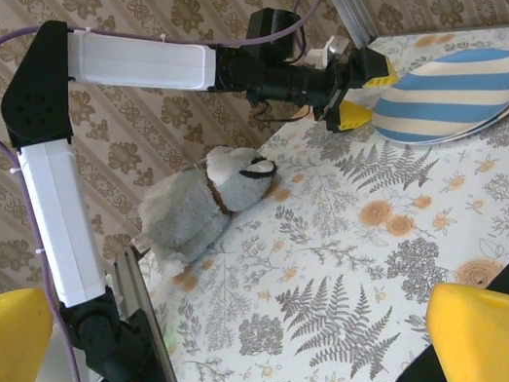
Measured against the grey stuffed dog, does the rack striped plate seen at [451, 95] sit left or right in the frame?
right
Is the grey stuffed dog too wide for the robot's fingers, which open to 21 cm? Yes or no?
no
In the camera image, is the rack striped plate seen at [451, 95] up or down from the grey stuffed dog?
up
